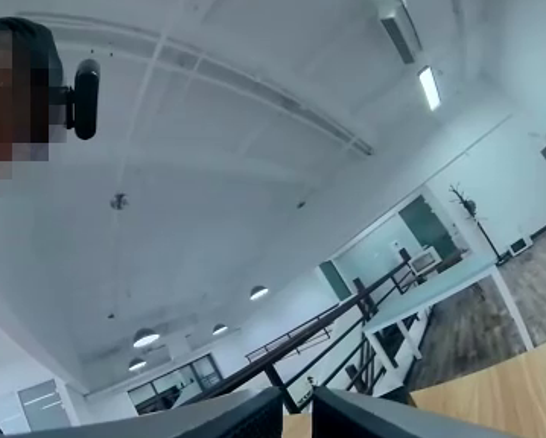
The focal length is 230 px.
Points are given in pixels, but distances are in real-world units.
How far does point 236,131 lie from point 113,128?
147.0cm

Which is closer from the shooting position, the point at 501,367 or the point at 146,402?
the point at 501,367

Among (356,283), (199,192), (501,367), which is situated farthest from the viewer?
(356,283)

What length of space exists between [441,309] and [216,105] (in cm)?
433.6

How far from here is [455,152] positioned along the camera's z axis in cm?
376.8

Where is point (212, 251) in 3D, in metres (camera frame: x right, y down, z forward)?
(-1.403, 0.718, 5.210)

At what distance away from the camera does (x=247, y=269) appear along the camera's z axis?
281.29 inches

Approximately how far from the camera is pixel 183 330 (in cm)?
670.8

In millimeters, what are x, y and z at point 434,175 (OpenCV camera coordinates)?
(3172, -1013, 4065)

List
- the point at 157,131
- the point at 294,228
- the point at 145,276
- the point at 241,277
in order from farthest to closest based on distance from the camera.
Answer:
the point at 241,277, the point at 294,228, the point at 145,276, the point at 157,131

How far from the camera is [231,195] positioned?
408.1 centimetres

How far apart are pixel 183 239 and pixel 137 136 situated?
90.78 inches

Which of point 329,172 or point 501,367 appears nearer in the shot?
point 501,367

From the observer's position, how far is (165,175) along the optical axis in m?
3.026

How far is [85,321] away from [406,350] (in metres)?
6.404

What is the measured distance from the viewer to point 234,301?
787.2 centimetres

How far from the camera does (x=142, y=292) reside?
4838mm

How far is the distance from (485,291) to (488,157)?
2626 millimetres

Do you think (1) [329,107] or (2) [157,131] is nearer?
(2) [157,131]

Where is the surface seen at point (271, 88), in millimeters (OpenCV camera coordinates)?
(-37, -1484, 2575)

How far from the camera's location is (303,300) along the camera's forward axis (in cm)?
650.3

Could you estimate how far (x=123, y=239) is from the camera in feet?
11.223

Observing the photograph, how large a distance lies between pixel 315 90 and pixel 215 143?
4.863 feet
